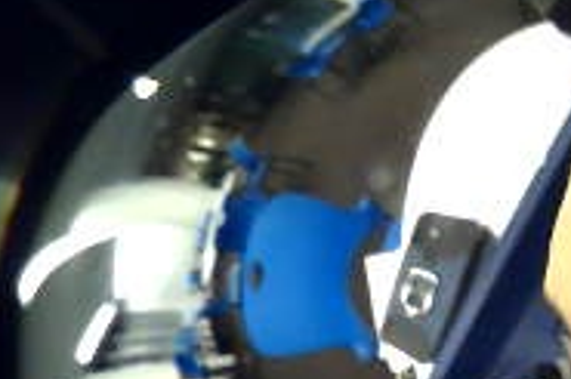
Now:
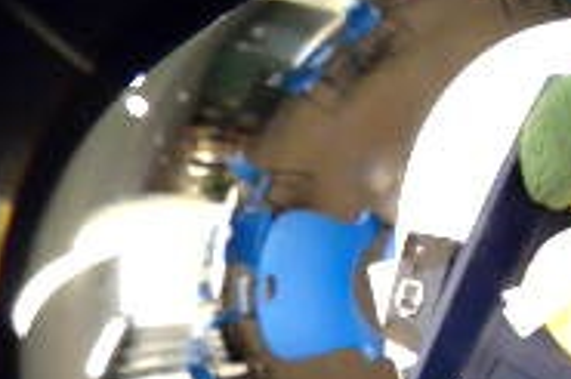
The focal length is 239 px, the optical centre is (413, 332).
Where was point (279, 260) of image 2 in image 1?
[270, 248]
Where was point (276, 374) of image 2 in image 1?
[265, 367]
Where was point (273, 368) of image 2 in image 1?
[262, 361]
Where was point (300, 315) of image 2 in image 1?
[289, 309]
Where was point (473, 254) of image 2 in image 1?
[518, 236]
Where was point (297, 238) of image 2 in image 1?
[291, 224]
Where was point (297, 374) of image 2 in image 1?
[287, 369]
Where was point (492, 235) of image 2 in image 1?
[536, 220]
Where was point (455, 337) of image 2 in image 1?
[479, 346]
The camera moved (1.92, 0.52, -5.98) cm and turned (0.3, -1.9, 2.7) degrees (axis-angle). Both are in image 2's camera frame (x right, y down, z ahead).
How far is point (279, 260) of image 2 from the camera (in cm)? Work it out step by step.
Match in image 1: (270, 248)
Lens distortion: too large to triangulate
Depth ≈ 64.5 cm
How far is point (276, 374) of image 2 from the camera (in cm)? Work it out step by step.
Match in image 1: (265, 367)
Lens distortion: too large to triangulate
Depth ≈ 214.0 cm
